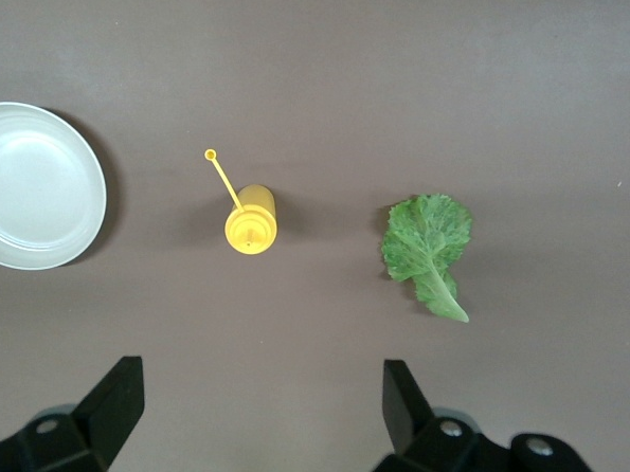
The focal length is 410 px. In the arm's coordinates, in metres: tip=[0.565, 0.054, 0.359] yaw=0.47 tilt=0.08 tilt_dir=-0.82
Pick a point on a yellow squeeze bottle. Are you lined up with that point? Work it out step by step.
Yellow squeeze bottle: at (252, 220)
Where the gripper would land: (274, 240)
Error right in the image ≈ -0.020 m
Error up in the image ≈ 0.019 m
Image right, in the arm's axes = (cos(yaw), sin(yaw)) = (cos(0.47), sin(0.47)) = (0.892, 0.453)
Image up, in the arm's axes = (-sin(yaw), cos(yaw)) = (-0.453, 0.892)
Move = error right · image right + error up · image up = -0.020 · (0.892, 0.453) + 0.019 · (-0.453, 0.892) = (-0.026, 0.008) m
New position = tip + move = (0.565, 0.054) + (-0.026, 0.008) = (0.539, 0.062) m
Length of the move = √((-0.026)² + 0.008²) = 0.027 m
Lined up (within 0.02 m)? 0.027 ≥ 0.02, so no
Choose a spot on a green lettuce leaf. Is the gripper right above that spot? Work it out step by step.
Green lettuce leaf: at (426, 238)
Where the gripper would land: (274, 240)
Error right in the image ≈ 0.186 m
Error up in the image ≈ -0.033 m
Image right, in the arm's axes = (cos(yaw), sin(yaw)) = (cos(0.47), sin(0.47)) = (0.892, 0.453)
Image up, in the arm's axes = (-sin(yaw), cos(yaw)) = (-0.453, 0.892)
Move = error right · image right + error up · image up = 0.186 · (0.892, 0.453) + (-0.033) · (-0.453, 0.892) = (0.181, 0.055) m
New position = tip + move = (0.565, 0.054) + (0.181, 0.055) = (0.746, 0.109) m
Length of the move = √(0.181² + 0.055²) = 0.189 m
Lined up (within 0.02 m)? 0.189 ≥ 0.02, so no
